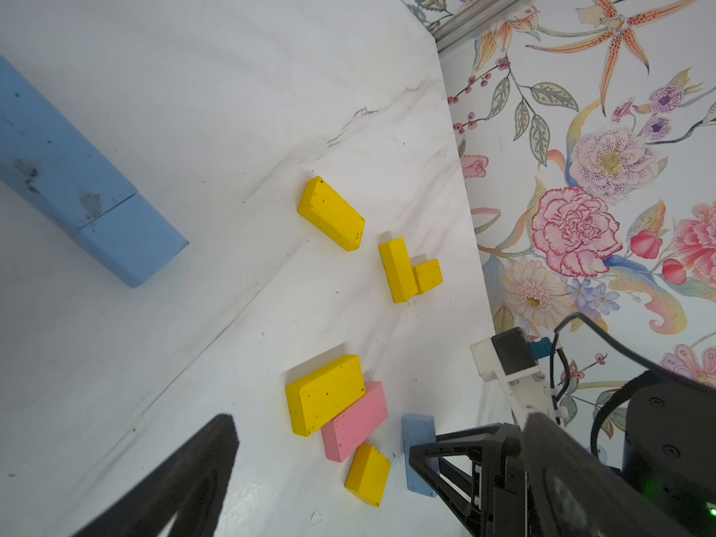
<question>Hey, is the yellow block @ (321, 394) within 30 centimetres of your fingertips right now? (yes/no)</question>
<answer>yes</answer>
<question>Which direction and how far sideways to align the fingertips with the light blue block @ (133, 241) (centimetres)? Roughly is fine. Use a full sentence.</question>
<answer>The left/right gap between the gripper fingers and the light blue block @ (133, 241) measures 11 centimetres left.</answer>
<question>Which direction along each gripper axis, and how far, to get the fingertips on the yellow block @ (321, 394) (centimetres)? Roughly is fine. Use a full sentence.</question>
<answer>The TCP reaches the yellow block @ (321, 394) after a tool-frame translation of 4 centimetres left, 8 centimetres down and 8 centimetres forward.</answer>
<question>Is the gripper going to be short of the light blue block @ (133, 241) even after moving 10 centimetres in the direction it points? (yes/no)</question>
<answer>no</answer>
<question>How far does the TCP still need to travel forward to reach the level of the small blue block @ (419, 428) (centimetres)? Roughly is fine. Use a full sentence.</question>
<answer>The gripper's remaining advance to be level with the small blue block @ (419, 428) is 12 centimetres.</answer>
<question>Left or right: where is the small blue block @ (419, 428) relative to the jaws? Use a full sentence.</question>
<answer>For alignment with the small blue block @ (419, 428), the direction of travel is right.</answer>
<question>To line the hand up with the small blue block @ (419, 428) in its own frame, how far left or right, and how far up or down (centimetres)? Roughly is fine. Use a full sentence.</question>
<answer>Aligning the claw with the small blue block @ (419, 428) in the gripper frame takes 4 centimetres right and 17 centimetres down.</answer>
